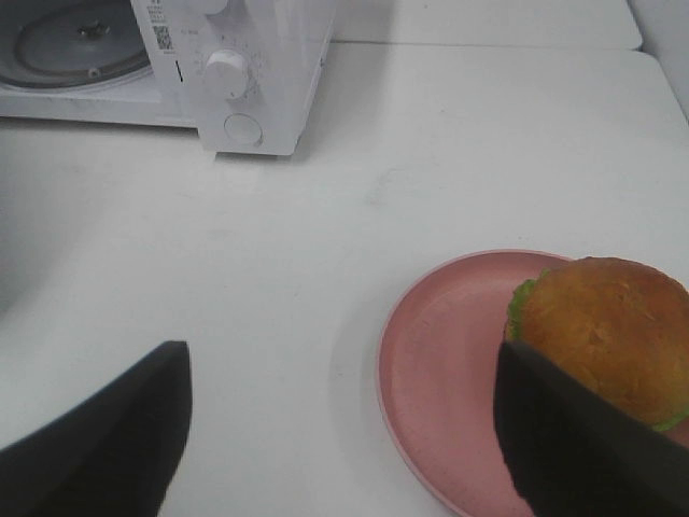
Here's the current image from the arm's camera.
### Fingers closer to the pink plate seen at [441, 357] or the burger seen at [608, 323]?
the burger

